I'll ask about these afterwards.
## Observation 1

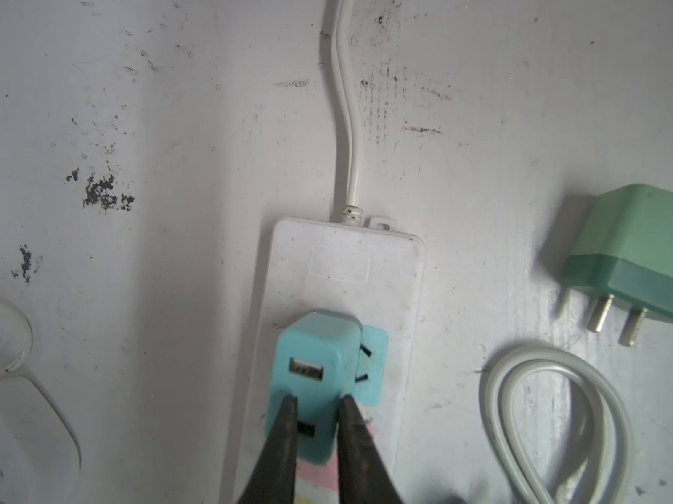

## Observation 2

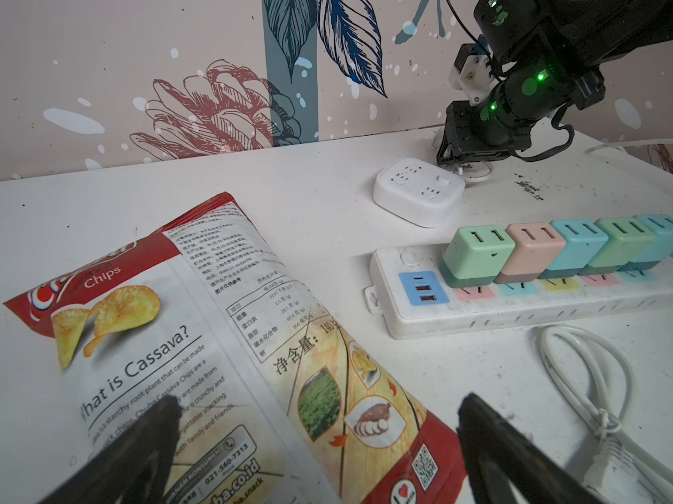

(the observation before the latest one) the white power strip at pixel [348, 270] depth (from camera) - 0.140 meters
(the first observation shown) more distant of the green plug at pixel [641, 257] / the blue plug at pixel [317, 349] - The green plug
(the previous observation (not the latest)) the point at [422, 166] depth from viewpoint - 0.165 meters
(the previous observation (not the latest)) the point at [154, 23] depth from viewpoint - 0.197 meters
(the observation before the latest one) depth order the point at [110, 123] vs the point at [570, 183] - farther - The point at [110, 123]
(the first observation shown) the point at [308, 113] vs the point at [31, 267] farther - The point at [31, 267]
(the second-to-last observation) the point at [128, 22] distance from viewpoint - 0.201 meters
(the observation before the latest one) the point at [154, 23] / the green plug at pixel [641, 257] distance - 0.313 meters
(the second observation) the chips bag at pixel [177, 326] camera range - 0.164 meters
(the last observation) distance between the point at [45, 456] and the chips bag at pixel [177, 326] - 0.116 meters
